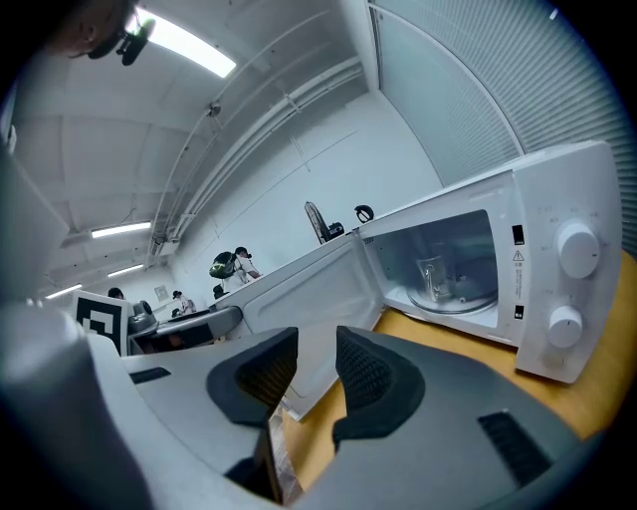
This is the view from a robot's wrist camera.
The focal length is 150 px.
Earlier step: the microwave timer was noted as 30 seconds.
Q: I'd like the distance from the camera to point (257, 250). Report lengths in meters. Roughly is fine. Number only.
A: 2.7
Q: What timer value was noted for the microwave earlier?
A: 30 seconds
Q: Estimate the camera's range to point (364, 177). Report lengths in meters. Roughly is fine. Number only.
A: 1.7
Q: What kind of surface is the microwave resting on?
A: It is resting on a yellowish-brown, wood-like tabletop.
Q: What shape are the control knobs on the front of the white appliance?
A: Round
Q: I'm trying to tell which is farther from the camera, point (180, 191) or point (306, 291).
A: point (180, 191)
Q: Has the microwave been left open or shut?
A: Open
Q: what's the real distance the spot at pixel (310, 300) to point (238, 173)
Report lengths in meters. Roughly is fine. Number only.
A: 3.1
